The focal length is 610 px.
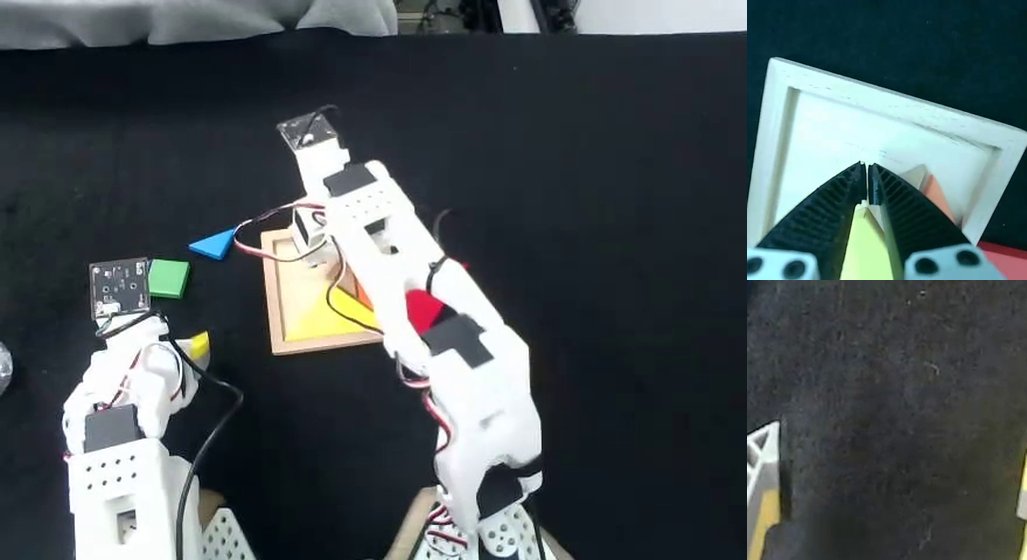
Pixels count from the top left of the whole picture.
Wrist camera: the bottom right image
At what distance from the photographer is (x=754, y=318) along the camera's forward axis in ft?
0.501

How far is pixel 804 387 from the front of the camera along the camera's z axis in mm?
152

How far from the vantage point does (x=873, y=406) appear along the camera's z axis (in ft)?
0.502

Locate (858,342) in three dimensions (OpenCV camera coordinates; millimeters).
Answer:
(-7, -19, 153)

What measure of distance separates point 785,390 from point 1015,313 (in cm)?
6.0

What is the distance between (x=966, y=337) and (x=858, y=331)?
2.7 cm

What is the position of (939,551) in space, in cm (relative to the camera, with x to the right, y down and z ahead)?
(1.2, 3.0, 15.2)

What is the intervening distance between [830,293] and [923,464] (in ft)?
0.159

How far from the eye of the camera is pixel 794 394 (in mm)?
152

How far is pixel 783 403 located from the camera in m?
0.152

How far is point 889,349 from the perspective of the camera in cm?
15.4

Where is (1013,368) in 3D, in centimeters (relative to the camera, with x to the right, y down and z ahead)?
(3.1, -1.3, 15.5)

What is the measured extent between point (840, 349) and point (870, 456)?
27 millimetres

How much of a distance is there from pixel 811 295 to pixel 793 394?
0.026 meters

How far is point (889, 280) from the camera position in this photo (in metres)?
0.154

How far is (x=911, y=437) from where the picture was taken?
153 millimetres

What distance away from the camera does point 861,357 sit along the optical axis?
0.153 metres
